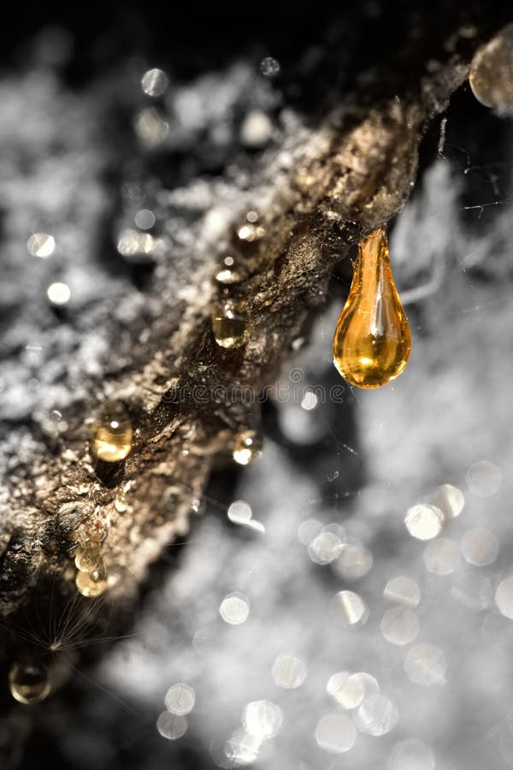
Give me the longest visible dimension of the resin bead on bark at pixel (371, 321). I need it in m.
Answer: Roughly 0.015 meters
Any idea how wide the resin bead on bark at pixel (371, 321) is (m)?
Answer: Roughly 0.007 meters
